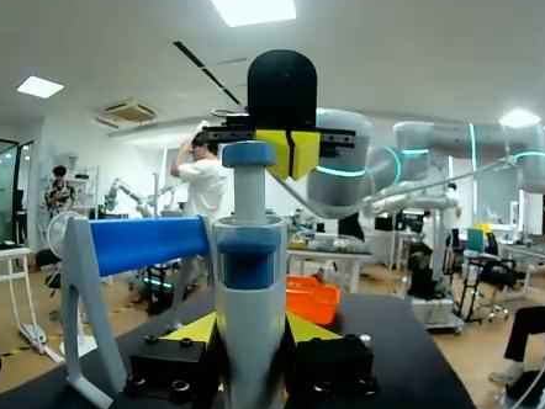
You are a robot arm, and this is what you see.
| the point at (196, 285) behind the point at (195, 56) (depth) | 0.64 m |
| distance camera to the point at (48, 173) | 3.29 m |
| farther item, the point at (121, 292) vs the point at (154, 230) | the point at (121, 292) |
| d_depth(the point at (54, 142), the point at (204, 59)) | 0.93 m |
